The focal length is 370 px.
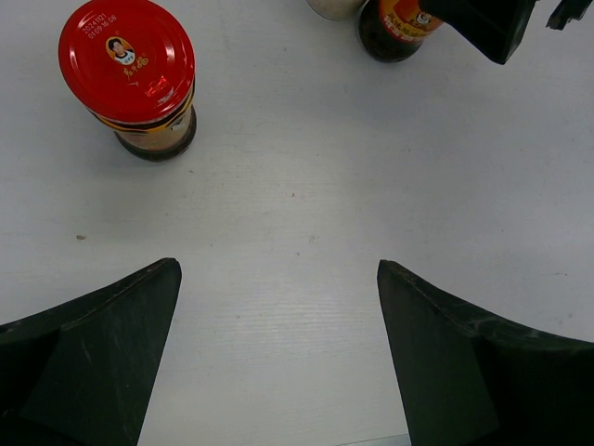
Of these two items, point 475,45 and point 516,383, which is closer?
point 516,383

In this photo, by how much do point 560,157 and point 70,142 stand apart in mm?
514

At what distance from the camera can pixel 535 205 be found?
413 mm

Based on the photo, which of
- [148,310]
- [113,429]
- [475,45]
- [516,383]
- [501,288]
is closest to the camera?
[516,383]

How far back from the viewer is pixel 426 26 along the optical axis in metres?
0.302

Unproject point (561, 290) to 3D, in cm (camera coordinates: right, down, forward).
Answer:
(31.7, 7.4, 42.1)

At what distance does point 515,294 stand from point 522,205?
0.100m

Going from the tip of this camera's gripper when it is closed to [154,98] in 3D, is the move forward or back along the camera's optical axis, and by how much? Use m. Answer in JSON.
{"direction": "forward", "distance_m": 0.039}

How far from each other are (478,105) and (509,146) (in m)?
0.059

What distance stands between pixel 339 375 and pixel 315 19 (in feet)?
1.139

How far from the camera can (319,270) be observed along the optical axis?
35.1cm

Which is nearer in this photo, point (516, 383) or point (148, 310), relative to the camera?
point (516, 383)

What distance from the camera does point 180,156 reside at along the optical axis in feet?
1.054

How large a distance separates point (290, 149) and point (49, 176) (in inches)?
8.10

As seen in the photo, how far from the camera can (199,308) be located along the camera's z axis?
0.324 metres

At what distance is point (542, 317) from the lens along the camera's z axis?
41.4cm

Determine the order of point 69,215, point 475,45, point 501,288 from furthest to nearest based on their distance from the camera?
point 501,288, point 69,215, point 475,45

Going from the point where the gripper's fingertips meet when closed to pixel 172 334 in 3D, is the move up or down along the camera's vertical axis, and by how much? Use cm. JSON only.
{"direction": "down", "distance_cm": 7.8}

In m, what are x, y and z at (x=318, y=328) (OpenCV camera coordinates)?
(0.028, 0.098, 0.350)

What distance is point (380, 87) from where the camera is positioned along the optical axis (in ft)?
1.207

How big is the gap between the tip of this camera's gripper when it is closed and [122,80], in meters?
0.126

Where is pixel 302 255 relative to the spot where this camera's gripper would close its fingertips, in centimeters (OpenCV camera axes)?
(1.7, 1.1, 19.7)

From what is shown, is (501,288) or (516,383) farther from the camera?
(501,288)

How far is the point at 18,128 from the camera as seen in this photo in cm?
29.1

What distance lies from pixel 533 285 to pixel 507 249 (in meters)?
0.055

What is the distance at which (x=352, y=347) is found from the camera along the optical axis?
35.8cm

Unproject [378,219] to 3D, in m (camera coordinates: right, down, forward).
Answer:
(0.088, -0.007, 0.366)
